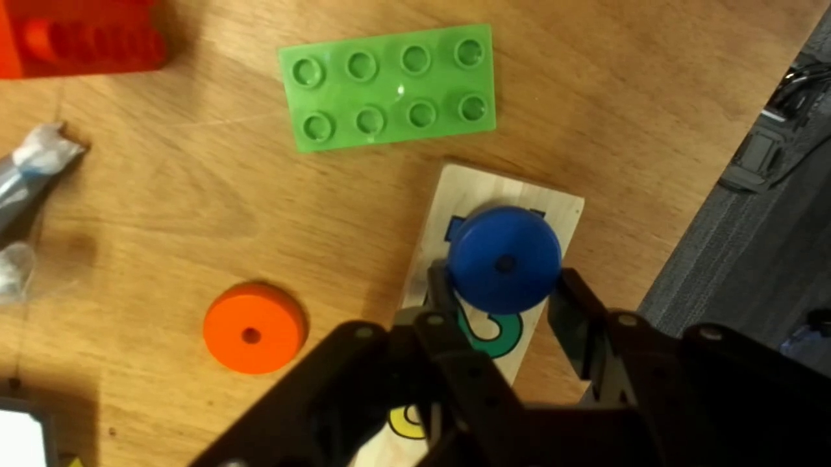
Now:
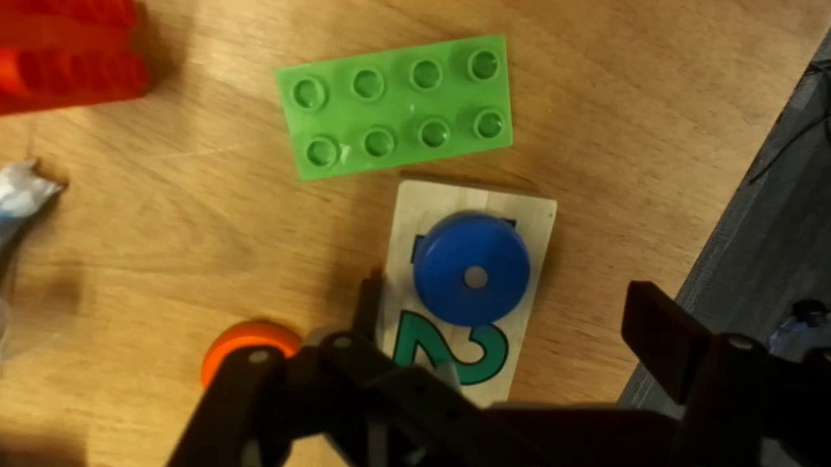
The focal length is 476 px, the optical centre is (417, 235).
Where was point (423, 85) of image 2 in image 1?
[412, 68]
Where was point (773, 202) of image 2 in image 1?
[794, 207]
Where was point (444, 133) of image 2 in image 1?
[430, 115]
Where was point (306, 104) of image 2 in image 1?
[304, 81]
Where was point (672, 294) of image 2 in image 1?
[648, 283]
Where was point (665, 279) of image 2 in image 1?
[643, 266]
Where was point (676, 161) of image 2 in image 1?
[657, 152]
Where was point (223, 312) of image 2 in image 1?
[225, 272]
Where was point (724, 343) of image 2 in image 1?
on the gripper
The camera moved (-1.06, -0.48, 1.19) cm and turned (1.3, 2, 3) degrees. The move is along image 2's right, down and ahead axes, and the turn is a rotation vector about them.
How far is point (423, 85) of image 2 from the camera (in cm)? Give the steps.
Match in image 1: (412, 68)
Lens distortion: small
Without the rotation = (412, 68) rotated by (-1.3, -2, -3) degrees = (387, 81)
Disparity in x = 387 − 423 = -36 px
Pixels from centre = 387 − 417 = -30 px
Depth = (focal length × move right − pixels from centre × move ahead) / disparity = (476 × (-1.06) − (-30) × 1.19) / (-36) = (-504.56 − (-35.7)) / (-36) = -468.86 / (-36) = 13.0 cm
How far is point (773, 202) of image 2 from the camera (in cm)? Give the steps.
Match in image 1: (794, 207)
Lens distortion: small
Without the rotation = (794, 207) rotated by (-1.3, -2, -3) degrees = (766, 200)
Disparity in x = 766 − 773 = -7 px, too small to triangulate
Depth by eye ≈ 120.1 cm
